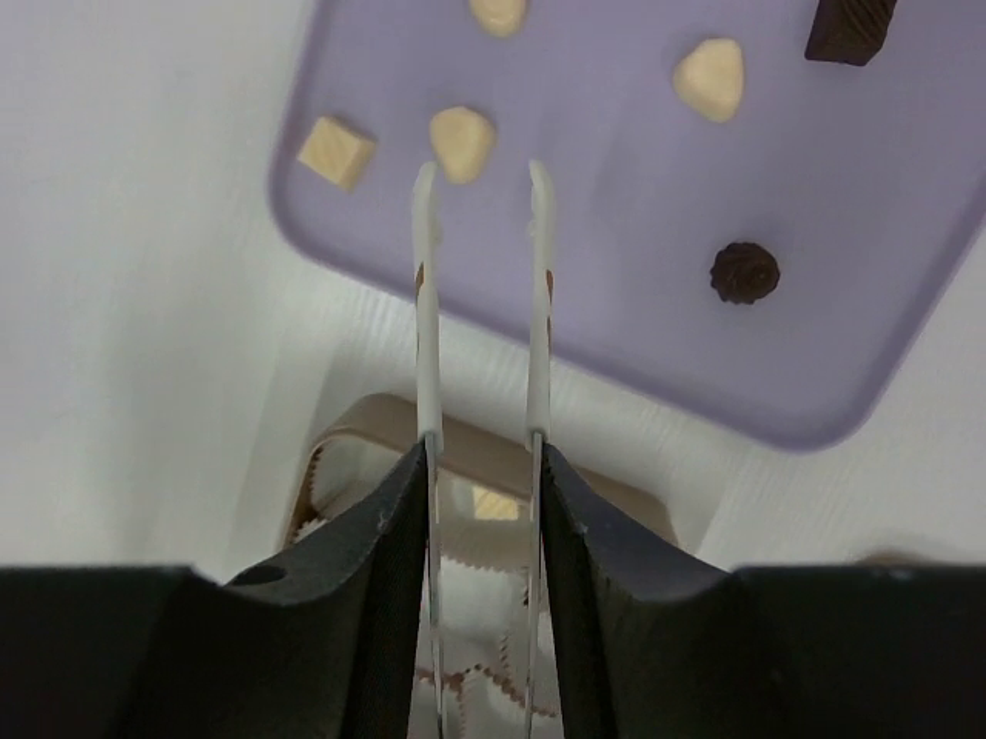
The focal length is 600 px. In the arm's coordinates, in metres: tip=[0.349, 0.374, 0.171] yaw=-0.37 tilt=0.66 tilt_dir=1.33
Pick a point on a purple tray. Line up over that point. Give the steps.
Purple tray: pixel (848, 168)
Spot straight below the gripper: (516, 346)
Gap right in the picture: about 0.149 m
Gap up in the picture: about 0.083 m
Picture right, in the arm's axes = (cos(yaw), sin(yaw)) = (cos(-0.37), sin(-0.37)) = (0.932, -0.362)
Picture up, in the arm's axes = (-sin(yaw), cos(yaw)) = (0.362, 0.932)
Move = gap right * picture right + gap up * picture up = 0.149 * (0.932, -0.362) + 0.083 * (0.362, 0.932) = (0.169, 0.023) m
Goal = tip + move = (0.349, 0.374) + (0.169, 0.023) = (0.518, 0.397) m
Length of the move = sqrt(0.169^2 + 0.023^2) = 0.171 m
Lined up before moving (within 0.02 m)? 0.171 >= 0.02, so no
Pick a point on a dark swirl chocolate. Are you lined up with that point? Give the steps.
Dark swirl chocolate: pixel (744, 273)
Spot straight below the gripper: (516, 346)
Gap right in the picture: about 0.103 m
Gap up in the picture: about 0.038 m
Picture right, in the arm's axes = (cos(yaw), sin(yaw)) = (cos(-0.37), sin(-0.37)) = (0.932, -0.362)
Picture up, in the arm's axes = (-sin(yaw), cos(yaw)) = (0.362, 0.932)
Move = gap right * picture right + gap up * picture up = 0.103 * (0.932, -0.362) + 0.038 * (0.362, 0.932) = (0.110, -0.002) m
Goal = tip + move = (0.349, 0.374) + (0.110, -0.002) = (0.459, 0.372) m
Length of the move = sqrt(0.110^2 + (-0.002)^2) = 0.110 m
Lined up (within 0.02 m)? 0.110 >= 0.02, so no
